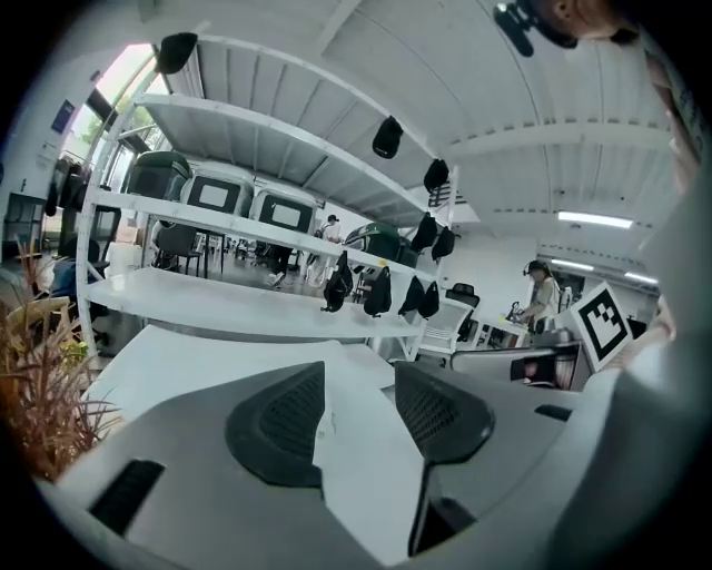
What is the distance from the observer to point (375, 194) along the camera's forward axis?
3.235ft

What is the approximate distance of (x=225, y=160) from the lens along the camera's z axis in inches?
30.19

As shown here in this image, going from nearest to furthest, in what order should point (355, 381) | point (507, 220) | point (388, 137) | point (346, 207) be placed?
1. point (355, 381)
2. point (388, 137)
3. point (346, 207)
4. point (507, 220)

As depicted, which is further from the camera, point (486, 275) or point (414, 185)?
point (486, 275)

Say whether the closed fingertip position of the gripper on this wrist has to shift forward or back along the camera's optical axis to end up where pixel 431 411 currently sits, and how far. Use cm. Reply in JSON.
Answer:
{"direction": "back", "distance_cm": 5.1}

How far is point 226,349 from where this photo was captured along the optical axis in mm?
380

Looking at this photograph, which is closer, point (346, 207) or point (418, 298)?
point (418, 298)

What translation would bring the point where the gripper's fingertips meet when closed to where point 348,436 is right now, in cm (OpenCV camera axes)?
(-2.5, 22.7, 13.0)

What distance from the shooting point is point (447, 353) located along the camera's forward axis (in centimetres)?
132.5

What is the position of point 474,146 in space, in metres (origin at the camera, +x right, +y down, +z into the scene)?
(1.409, -1.658, 1.446)

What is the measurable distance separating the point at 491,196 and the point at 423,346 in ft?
9.74

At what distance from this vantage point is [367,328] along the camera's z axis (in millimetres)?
939

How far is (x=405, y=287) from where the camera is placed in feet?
4.61

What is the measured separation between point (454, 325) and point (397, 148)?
1.42 meters

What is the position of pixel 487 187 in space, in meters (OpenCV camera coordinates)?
(2.159, -1.590, 2.156)

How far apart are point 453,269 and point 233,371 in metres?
4.73

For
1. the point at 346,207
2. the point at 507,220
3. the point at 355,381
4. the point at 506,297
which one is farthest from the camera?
the point at 506,297

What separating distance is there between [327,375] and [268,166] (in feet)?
3.84

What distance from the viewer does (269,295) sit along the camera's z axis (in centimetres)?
102.2

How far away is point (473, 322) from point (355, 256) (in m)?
1.90

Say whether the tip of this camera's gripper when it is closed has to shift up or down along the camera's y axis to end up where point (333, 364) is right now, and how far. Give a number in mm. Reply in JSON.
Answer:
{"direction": "down", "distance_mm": 197}

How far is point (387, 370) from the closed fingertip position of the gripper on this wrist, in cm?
145.1

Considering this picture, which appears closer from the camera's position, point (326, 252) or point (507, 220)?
point (326, 252)

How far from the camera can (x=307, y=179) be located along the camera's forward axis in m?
0.97

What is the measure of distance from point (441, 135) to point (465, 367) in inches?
102.53

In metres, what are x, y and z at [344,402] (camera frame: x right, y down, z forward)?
(-0.032, 0.271, 0.331)

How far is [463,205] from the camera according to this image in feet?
10.57
